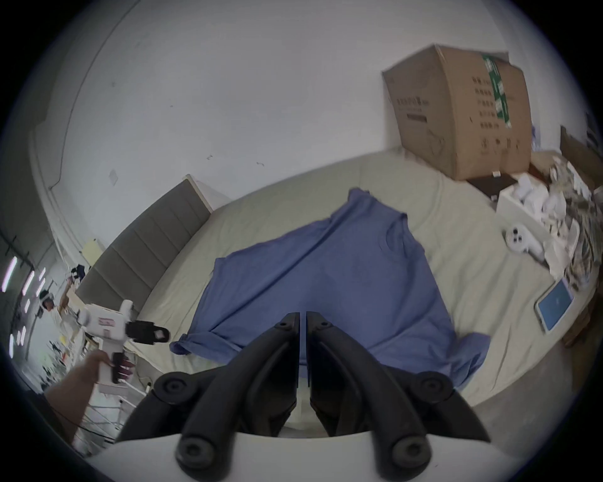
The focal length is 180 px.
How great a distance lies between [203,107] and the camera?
866 mm

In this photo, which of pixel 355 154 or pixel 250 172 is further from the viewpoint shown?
pixel 250 172

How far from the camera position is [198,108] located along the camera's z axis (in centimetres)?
87.1

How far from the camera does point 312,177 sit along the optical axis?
0.971 meters

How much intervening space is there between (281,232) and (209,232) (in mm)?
594

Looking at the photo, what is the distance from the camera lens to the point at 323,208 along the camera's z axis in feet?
2.123

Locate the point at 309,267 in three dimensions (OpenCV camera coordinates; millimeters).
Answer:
(20, 67, 445)

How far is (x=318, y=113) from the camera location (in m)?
0.884

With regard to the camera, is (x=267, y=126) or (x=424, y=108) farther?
(x=267, y=126)

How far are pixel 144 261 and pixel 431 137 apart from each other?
1.554m

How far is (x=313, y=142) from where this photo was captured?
1.009 m

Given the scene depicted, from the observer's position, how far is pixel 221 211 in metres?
1.230

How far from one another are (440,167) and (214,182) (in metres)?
1.441

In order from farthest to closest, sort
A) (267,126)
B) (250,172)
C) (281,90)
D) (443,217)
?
1. (250,172)
2. (267,126)
3. (281,90)
4. (443,217)

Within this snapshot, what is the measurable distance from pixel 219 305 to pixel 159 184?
1.526m

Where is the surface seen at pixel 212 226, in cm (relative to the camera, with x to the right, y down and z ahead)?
(-57.2, -9.8, 105.0)

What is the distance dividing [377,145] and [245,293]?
3.625 ft

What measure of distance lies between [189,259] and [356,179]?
36.11 inches

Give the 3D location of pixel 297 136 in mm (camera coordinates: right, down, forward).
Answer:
(-24, -658, 990)

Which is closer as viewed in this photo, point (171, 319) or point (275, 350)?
point (275, 350)

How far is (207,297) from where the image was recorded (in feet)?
1.692

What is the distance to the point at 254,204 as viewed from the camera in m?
1.006

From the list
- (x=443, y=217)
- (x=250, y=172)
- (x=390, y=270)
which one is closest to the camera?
(x=390, y=270)
